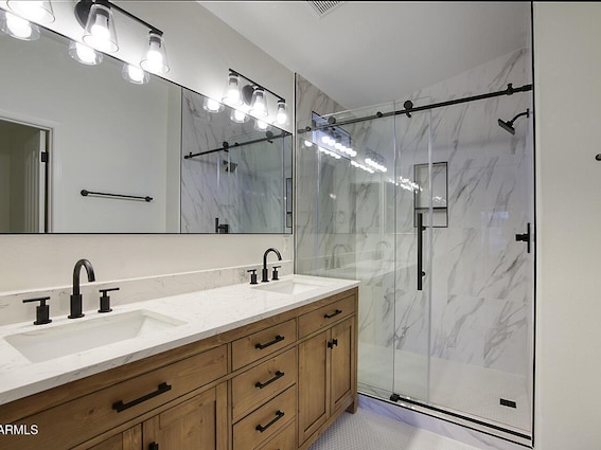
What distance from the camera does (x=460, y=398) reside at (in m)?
2.06

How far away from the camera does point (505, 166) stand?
244cm

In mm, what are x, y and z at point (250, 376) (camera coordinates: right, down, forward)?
(-200, 609, 1176)

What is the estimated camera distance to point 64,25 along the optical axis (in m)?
1.18

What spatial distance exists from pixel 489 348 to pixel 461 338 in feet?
0.70

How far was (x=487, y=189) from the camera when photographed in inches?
98.9

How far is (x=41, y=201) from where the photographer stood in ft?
3.71

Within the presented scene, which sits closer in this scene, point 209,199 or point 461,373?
point 209,199

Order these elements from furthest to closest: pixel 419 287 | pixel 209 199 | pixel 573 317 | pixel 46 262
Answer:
pixel 419 287 > pixel 209 199 > pixel 46 262 > pixel 573 317

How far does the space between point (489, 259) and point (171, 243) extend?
252 centimetres

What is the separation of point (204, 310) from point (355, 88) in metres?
1.04

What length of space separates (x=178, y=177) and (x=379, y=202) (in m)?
1.49

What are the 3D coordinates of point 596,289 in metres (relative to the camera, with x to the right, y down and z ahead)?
(0.80, 0.18, 0.79)

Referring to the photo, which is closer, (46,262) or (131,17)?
(46,262)

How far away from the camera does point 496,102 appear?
2.47m

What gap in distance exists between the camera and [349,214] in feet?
8.26

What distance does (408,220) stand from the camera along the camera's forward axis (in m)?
2.26

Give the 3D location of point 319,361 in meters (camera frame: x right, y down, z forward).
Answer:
(0.11, 0.75, 1.61)

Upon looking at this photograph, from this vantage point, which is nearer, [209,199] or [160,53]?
[160,53]

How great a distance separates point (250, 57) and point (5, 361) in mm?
2003

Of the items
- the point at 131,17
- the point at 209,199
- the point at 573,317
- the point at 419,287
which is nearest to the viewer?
the point at 573,317

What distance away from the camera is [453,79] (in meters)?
0.68

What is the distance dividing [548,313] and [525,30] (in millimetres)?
629
